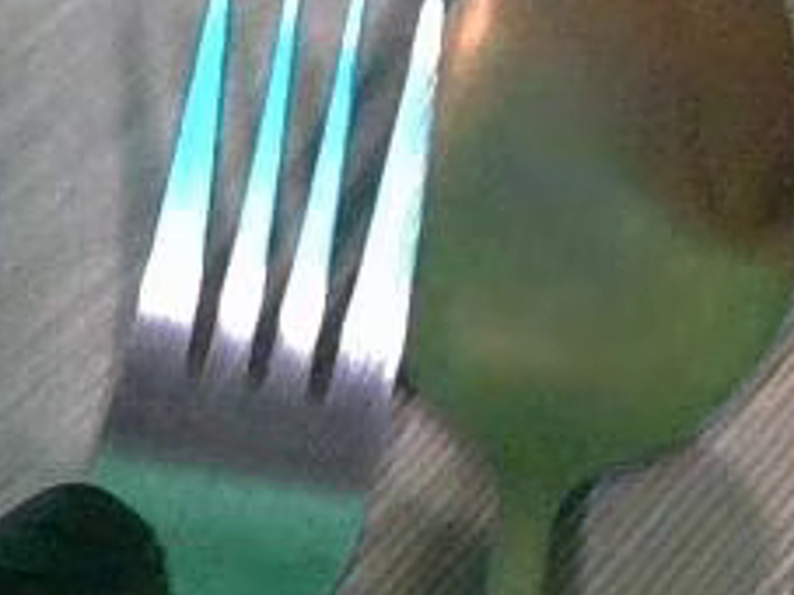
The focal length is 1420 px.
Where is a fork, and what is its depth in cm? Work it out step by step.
Position in the image: (246, 432)
Endpoints: (126, 347), (388, 410)
Size in pixels = sqrt((388 - 126)^2 + (410 - 347)^2) = 269 px
Real size: about 2.5 cm
Distance from the camera = focal length * real size / size in pixels = 1420 * 2.5 / 269 = 13.2 cm
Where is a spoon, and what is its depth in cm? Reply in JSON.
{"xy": [620, 162], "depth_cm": 13.3}
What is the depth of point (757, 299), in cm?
13.3
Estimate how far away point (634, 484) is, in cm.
12.8
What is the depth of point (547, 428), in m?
0.126
